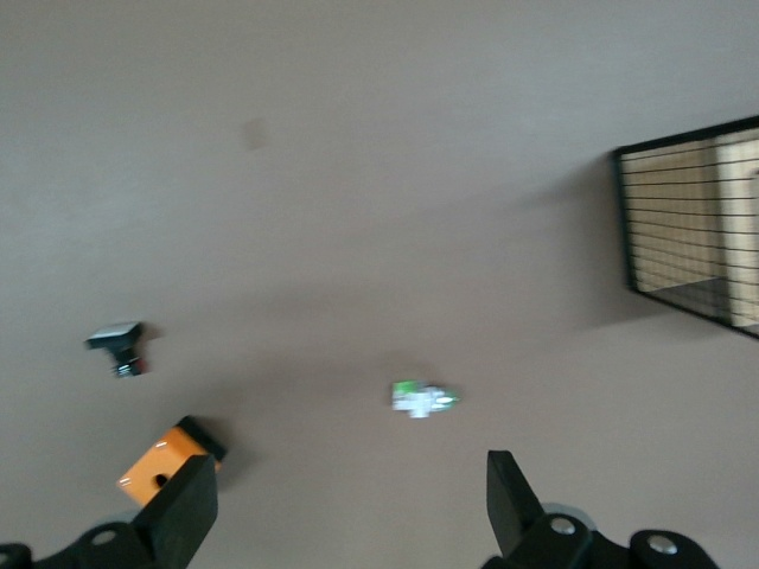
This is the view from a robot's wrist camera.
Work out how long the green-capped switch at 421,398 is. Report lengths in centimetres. ~8.1 centimetres.
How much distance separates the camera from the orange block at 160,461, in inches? ~19.8 inches.
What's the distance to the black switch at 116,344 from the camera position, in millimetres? ~508 millimetres.
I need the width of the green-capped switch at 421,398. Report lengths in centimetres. ~4.1 centimetres.
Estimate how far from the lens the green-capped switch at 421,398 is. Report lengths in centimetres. ~51.3 centimetres.
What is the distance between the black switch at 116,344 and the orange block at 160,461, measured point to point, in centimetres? ~13.9 centimetres.
